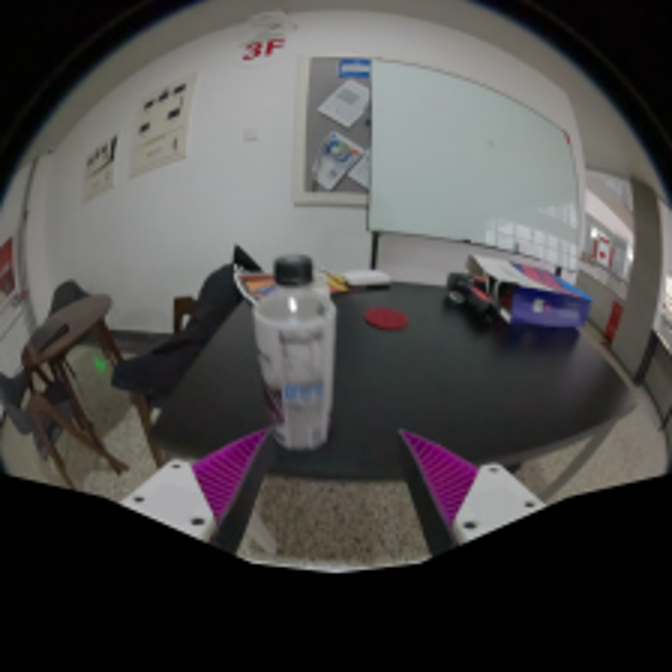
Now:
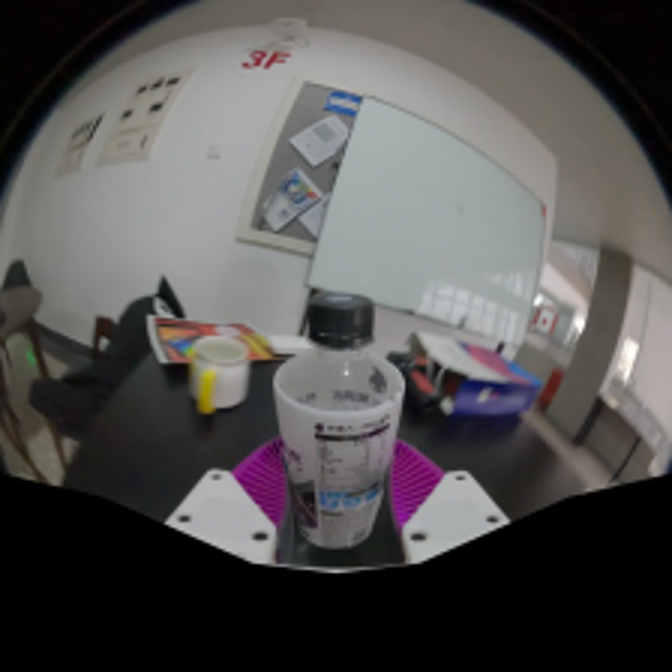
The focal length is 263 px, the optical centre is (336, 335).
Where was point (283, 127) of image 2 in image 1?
[307, 100]
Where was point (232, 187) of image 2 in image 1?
[278, 160]
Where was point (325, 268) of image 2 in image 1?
[382, 213]
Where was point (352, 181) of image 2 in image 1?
[386, 133]
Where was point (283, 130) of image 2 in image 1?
[308, 102]
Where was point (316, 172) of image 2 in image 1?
[352, 132]
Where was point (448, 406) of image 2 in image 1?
[506, 314]
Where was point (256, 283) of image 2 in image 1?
[321, 240]
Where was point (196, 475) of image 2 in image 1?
hidden
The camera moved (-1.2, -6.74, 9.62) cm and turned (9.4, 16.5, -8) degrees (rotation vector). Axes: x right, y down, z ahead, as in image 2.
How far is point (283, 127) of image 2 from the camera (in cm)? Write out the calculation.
Same point in image 1: (307, 100)
Lens distortion: too large to triangulate
Depth by eye ≈ 101.0 cm
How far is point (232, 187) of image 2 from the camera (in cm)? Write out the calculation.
Same point in image 1: (278, 160)
Lens distortion: too large to triangulate
Depth by eye ≈ 110.7 cm
